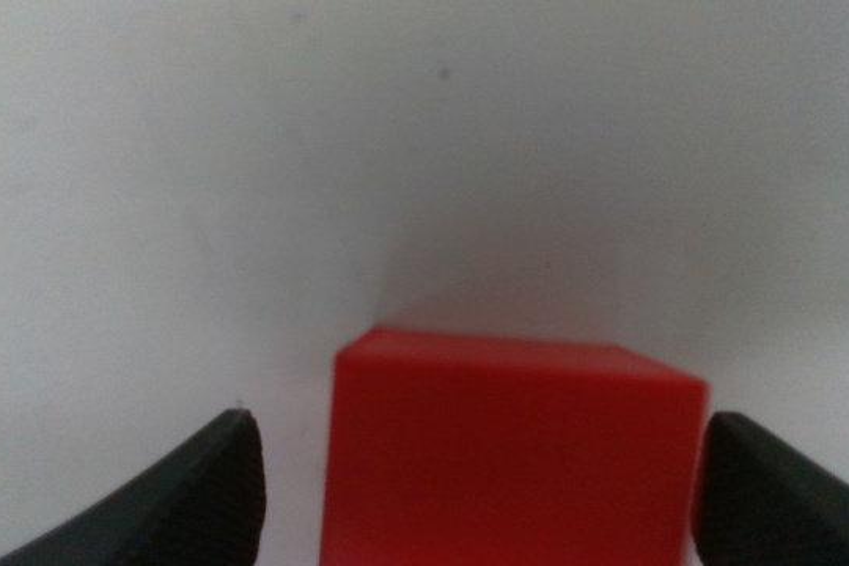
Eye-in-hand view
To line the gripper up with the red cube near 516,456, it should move 1 cm to the right and 1 cm up.
